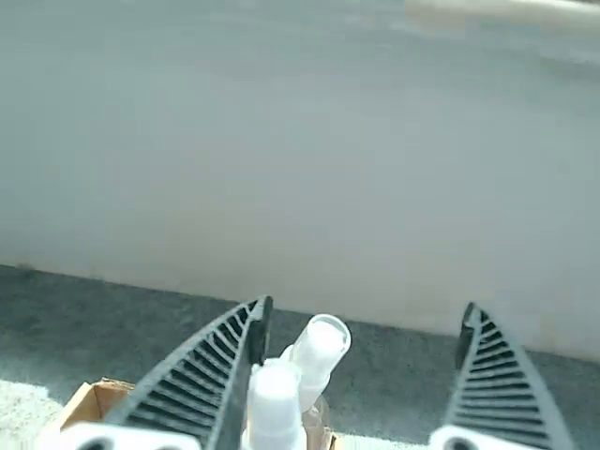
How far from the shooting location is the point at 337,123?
11.90 inches

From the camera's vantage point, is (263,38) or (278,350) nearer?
(263,38)

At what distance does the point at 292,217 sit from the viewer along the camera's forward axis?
0.340 meters

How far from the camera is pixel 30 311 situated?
0.339 meters

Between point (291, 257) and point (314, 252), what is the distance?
21 mm

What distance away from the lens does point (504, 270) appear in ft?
1.141

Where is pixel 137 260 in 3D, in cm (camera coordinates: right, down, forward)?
(-15.1, 3.0, 36.9)

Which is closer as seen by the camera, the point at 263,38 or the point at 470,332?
the point at 470,332

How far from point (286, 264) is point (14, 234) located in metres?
0.238

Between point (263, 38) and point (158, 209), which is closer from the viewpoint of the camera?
point (263, 38)

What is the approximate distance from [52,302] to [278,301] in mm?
187

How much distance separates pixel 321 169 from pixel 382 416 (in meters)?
0.184

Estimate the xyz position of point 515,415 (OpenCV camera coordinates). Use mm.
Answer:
(39, 36, 81)

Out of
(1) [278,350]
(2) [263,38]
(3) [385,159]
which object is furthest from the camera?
(1) [278,350]

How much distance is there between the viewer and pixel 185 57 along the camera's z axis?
11.37 inches

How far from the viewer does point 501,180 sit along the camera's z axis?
12.27 inches

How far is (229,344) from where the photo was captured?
0.099 metres

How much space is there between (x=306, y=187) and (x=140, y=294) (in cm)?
17.8

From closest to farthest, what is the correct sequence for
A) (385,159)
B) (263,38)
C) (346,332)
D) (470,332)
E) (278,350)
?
(470,332), (346,332), (263,38), (385,159), (278,350)

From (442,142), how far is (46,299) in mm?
340

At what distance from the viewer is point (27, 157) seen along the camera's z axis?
1.091 feet

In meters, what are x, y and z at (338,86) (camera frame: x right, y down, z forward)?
(0.020, -0.095, 0.290)

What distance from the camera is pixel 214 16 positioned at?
0.900ft
